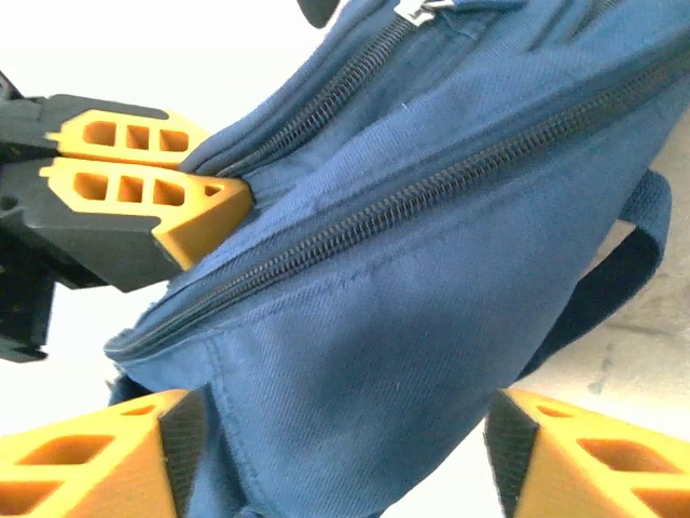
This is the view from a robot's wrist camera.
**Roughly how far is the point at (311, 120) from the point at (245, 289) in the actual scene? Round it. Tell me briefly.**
~0.06 metres

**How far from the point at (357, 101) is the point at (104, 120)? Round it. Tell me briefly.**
I'd say 0.09 metres.

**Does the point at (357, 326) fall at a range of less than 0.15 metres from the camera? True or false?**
true

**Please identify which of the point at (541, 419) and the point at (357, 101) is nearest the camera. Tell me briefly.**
It's the point at (541, 419).

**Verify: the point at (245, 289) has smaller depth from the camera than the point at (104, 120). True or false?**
true

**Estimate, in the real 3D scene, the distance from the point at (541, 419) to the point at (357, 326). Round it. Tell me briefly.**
Around 0.05 metres.

